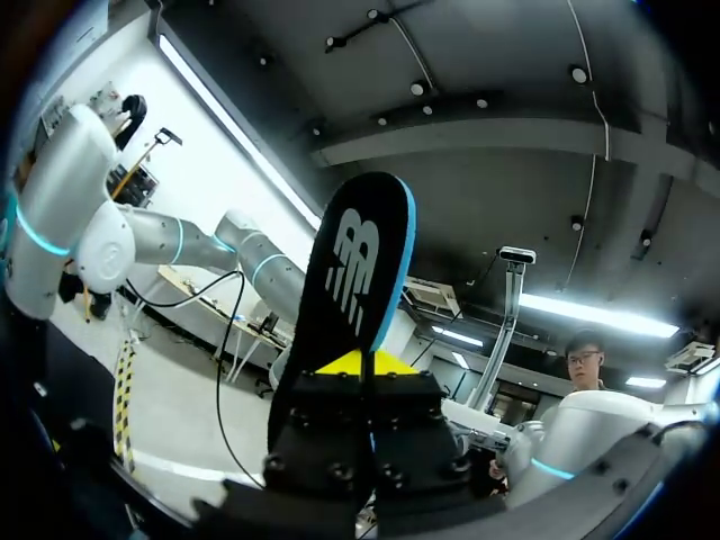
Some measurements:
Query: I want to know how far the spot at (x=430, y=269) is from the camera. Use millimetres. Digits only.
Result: 4398
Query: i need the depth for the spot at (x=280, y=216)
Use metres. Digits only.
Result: 3.22
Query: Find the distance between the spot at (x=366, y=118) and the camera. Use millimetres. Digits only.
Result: 2297
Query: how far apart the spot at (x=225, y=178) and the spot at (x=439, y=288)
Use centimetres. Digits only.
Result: 345
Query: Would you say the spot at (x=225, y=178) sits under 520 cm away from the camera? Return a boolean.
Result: true
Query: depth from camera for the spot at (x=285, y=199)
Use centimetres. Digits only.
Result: 322
